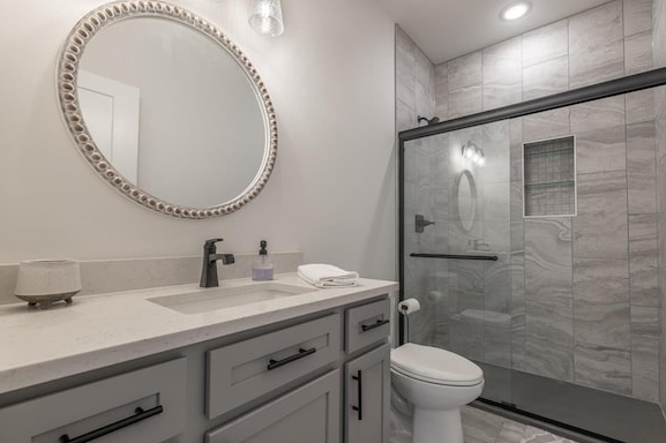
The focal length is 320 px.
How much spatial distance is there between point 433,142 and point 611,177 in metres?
1.27

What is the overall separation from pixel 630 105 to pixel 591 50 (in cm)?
51

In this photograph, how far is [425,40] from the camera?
2.69 m

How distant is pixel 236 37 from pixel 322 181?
0.76m

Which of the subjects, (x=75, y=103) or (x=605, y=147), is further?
(x=605, y=147)

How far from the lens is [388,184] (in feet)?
7.63

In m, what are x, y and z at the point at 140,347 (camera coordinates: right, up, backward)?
(-0.35, -0.23, -0.59)

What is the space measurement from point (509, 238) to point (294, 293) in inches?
57.5

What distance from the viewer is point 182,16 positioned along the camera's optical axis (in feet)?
3.99

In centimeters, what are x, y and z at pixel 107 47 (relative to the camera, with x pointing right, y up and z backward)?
(-72, 55, -106)

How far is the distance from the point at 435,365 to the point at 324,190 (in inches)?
42.5

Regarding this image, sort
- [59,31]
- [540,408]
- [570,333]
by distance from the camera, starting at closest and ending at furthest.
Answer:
1. [59,31]
2. [540,408]
3. [570,333]

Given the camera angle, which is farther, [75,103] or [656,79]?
[656,79]

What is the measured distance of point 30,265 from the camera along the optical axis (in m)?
0.83

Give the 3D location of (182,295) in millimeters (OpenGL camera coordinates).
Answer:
(-489, -245, -1057)

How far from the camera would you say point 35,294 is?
808 mm

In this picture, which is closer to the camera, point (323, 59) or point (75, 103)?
point (75, 103)

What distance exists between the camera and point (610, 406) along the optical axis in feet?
6.32

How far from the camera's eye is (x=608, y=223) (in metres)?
2.15

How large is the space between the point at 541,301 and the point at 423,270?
3.23 ft

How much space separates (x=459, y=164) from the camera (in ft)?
7.05

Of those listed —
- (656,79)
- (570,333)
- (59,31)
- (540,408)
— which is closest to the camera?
(59,31)

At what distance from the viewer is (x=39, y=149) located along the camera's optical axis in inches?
36.6
